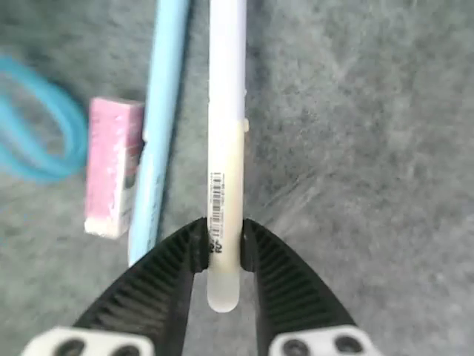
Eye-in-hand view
Operator: Report the longest visible dimension of the pink eraser. [cm] Leave out the unit.
Robot: 6.2
Operator: need distance the pink eraser at (115, 119) to the light blue pen at (155, 172)
[cm] Leave out the unit.
Robot: 2.8
